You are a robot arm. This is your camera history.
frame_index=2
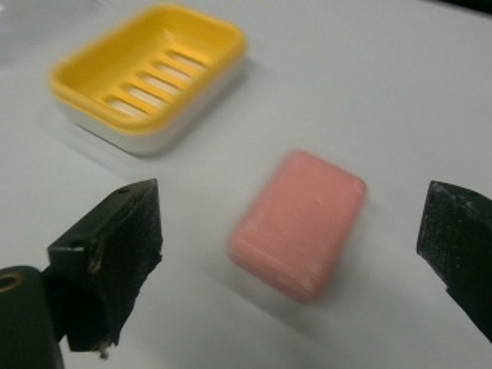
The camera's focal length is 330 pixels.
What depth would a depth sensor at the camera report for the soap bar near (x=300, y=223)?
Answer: roughly 16.7 centimeters
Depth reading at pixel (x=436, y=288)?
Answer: roughly 17.7 centimeters
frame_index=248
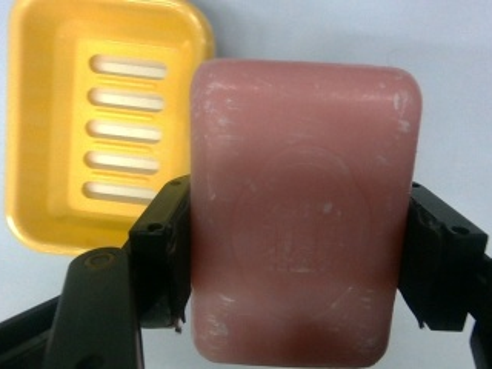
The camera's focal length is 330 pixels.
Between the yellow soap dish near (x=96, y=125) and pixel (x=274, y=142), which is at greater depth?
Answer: the yellow soap dish near (x=96, y=125)
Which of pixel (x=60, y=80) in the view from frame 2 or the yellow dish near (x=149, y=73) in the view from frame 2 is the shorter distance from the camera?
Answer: pixel (x=60, y=80) in the view from frame 2
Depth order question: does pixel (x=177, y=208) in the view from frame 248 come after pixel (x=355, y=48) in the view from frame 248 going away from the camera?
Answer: no
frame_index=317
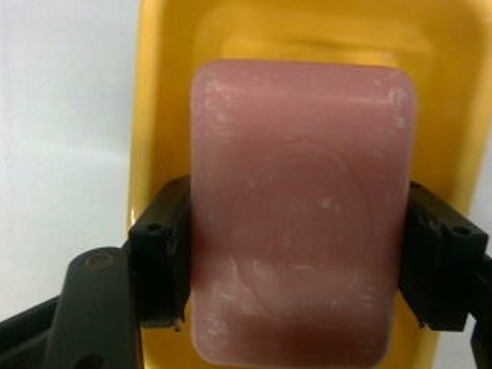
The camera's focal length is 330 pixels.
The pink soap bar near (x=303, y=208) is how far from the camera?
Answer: roughly 6.8 centimeters
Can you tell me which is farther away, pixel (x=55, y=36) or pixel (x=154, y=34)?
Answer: pixel (x=55, y=36)
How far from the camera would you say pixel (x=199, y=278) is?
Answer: roughly 7.7 centimeters
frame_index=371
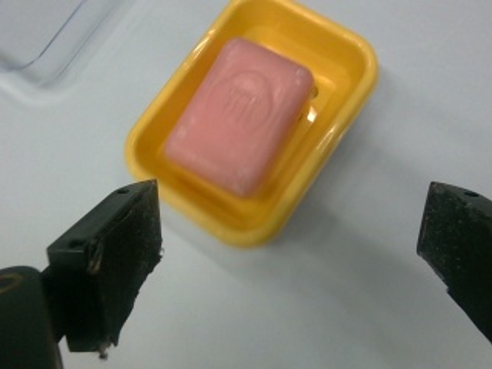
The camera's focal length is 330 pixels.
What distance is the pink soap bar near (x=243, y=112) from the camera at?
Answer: roughly 16.5 centimeters
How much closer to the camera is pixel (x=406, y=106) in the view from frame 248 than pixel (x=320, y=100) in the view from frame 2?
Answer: 20.2 centimeters
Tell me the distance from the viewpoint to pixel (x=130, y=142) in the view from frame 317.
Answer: roughly 12.7 centimeters
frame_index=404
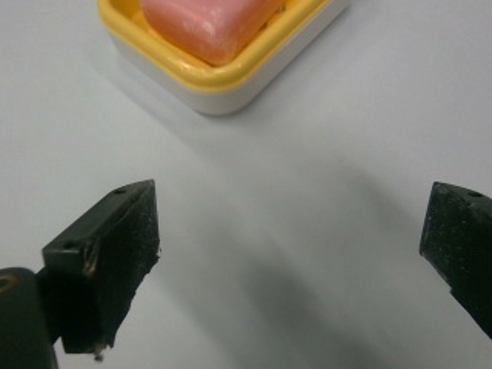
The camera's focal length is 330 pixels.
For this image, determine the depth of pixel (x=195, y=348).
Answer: roughly 14.1 centimeters
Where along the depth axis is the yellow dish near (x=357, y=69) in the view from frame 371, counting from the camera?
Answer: roughly 17.7 centimeters
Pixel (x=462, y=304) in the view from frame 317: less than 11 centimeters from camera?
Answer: yes
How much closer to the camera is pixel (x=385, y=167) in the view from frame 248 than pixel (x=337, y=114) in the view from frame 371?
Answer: 9.9 centimeters
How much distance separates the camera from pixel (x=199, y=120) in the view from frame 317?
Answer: roughly 6.7 centimeters
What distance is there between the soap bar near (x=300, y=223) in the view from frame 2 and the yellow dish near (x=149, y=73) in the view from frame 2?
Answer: roughly 17.7 centimeters
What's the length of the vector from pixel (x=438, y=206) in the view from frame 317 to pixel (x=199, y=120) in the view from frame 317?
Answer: roughly 5.5 centimeters
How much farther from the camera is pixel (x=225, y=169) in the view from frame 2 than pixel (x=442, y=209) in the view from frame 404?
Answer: 13.7 centimeters
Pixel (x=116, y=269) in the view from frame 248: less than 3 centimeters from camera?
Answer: no
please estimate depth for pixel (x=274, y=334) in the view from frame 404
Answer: roughly 14.1 centimeters
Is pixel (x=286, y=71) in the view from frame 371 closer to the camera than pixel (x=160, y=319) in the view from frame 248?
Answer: no
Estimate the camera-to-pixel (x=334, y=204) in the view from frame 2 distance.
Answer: roughly 17.4 centimeters
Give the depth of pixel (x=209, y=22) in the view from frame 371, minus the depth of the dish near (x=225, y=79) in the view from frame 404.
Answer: 7.7 centimeters
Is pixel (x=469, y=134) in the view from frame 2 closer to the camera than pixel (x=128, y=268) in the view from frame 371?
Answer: no
